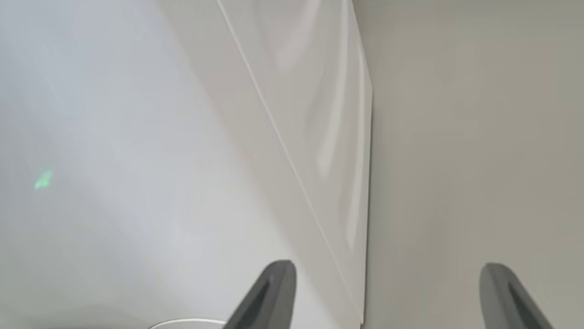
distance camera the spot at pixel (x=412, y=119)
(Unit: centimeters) 59.1
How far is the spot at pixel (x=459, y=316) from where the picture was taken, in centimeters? 37.5
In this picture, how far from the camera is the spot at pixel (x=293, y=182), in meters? 0.278
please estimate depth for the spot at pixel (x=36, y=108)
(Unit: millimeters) 205
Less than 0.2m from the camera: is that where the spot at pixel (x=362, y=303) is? No
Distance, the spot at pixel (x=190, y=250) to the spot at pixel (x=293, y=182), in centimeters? 6.9
